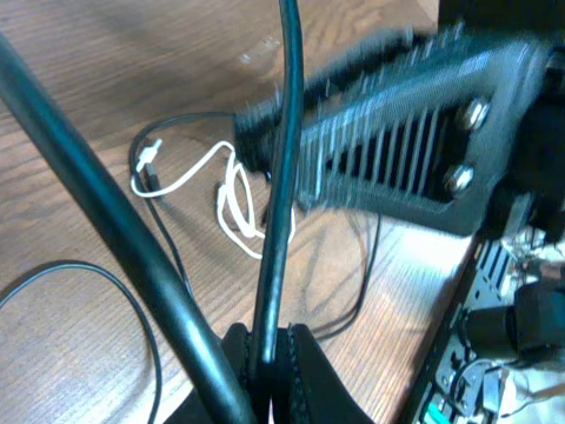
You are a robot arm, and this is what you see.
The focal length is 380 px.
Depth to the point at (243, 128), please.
4.6 in

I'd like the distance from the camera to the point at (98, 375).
11.2 in

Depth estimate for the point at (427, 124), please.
4.5 in

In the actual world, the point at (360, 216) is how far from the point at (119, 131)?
12.0 in

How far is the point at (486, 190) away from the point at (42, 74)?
14.8 in

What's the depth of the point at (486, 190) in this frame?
5.1 in

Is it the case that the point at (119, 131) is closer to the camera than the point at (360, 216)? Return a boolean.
True

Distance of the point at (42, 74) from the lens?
13.4 in

